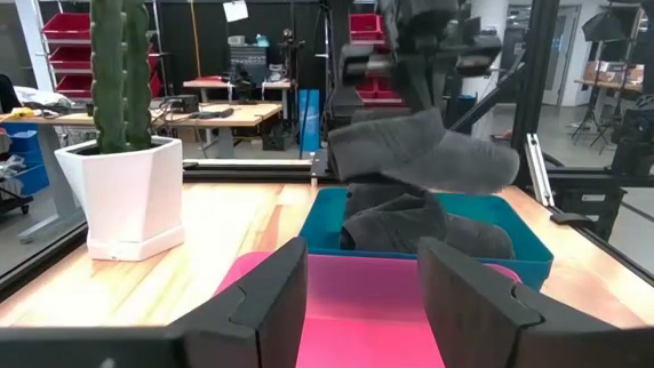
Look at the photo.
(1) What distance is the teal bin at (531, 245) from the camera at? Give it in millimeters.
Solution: 384 mm.
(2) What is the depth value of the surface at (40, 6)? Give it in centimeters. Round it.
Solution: 334 cm.
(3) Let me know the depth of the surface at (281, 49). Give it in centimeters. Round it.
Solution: 396 cm.
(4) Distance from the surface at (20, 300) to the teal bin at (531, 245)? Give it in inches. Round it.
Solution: 21 in.
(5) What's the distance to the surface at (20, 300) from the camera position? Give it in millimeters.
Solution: 387 mm.
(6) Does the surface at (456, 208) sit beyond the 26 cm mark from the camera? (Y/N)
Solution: Y.
